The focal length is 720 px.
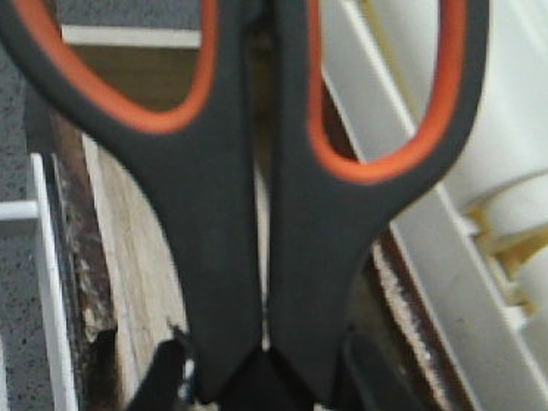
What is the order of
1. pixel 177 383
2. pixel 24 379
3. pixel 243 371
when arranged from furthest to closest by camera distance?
pixel 24 379, pixel 243 371, pixel 177 383

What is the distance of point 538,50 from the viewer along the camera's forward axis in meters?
0.206

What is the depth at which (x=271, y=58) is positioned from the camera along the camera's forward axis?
11.1 cm

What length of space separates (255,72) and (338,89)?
0.123 metres

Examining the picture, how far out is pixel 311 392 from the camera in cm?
11.8

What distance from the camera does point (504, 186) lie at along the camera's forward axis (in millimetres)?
192

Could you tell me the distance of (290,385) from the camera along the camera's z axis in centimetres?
12.0

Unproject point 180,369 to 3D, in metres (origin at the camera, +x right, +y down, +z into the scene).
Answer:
(-0.013, 0.023, 0.102)

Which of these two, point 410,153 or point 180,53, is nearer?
point 410,153

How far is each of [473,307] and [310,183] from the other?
0.099 m

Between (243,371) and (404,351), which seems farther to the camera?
(404,351)

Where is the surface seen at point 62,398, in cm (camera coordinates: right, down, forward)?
(-6.1, 5.5, 20.7)

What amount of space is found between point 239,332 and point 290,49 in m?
0.045

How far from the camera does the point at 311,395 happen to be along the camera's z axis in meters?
0.119

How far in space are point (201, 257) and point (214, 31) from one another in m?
0.034

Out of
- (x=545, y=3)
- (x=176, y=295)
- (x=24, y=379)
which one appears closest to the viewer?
(x=545, y=3)

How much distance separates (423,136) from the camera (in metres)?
0.116

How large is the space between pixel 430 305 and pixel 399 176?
10.4 centimetres

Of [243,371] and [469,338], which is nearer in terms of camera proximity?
[243,371]

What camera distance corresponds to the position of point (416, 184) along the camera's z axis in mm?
116

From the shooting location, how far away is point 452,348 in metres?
0.203

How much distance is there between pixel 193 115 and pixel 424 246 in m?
0.120

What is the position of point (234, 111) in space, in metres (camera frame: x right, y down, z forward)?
(-0.006, -0.014, 0.108)
